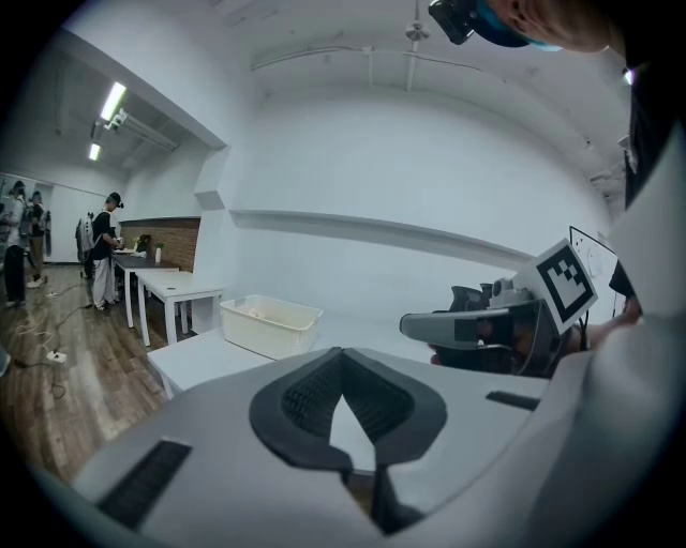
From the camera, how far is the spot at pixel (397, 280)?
approx. 1.266 meters
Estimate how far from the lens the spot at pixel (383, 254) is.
approx. 1.284 meters
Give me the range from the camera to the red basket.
I'd need a view that shows the red basket, and this one doesn't.
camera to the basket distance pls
approx. 0.486 meters
